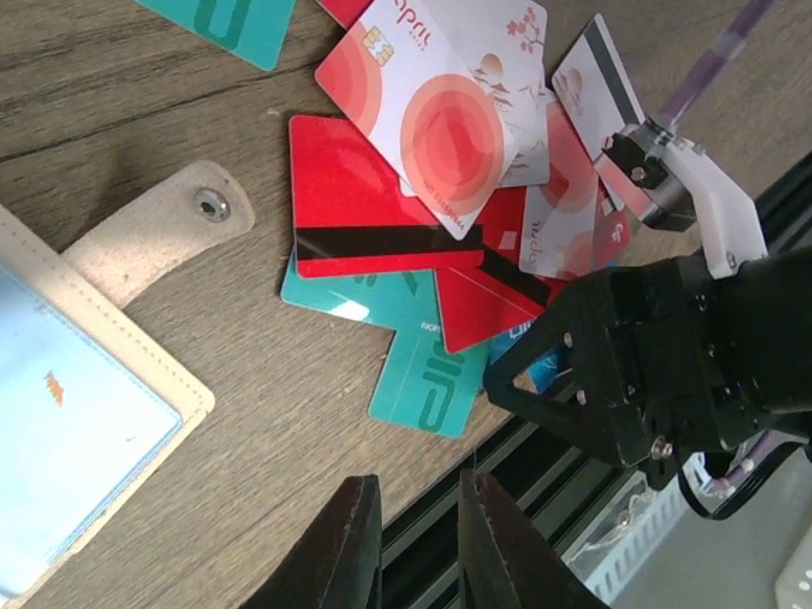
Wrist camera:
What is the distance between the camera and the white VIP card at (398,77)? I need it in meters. 0.201m.
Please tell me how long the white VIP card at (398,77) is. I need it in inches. Around 3.4in long.
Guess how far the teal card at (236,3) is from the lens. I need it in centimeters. I'd estimate 16.8cm.
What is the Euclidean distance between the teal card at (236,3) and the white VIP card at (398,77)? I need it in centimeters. 5.9cm
